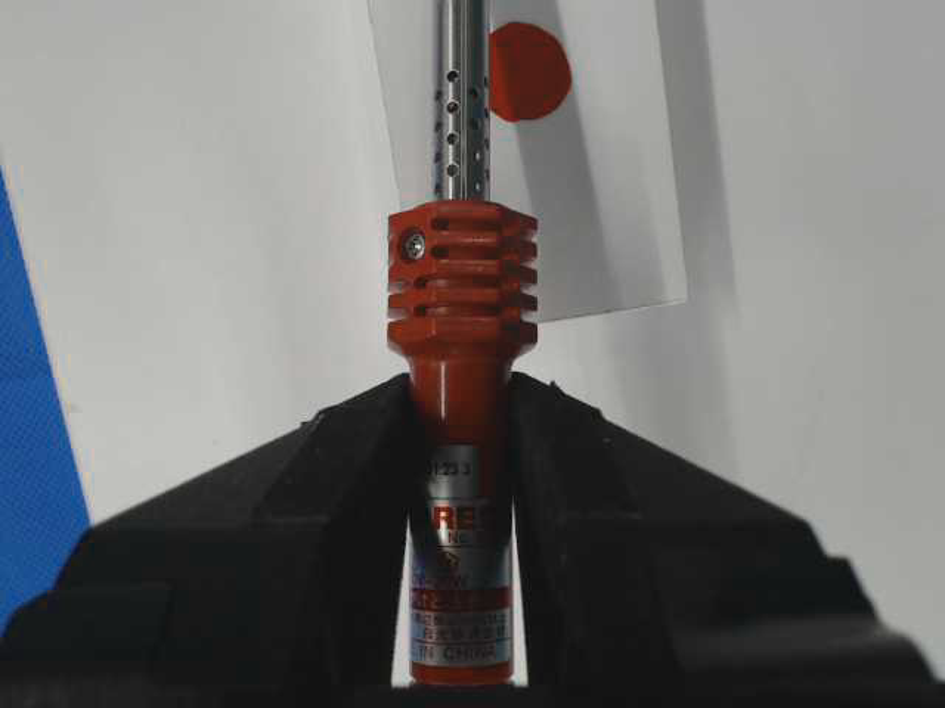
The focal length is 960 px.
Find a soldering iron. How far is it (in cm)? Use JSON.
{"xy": [459, 279], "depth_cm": 14.6}
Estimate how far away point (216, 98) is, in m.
0.203
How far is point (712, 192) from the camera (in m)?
0.206
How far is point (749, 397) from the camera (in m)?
0.214
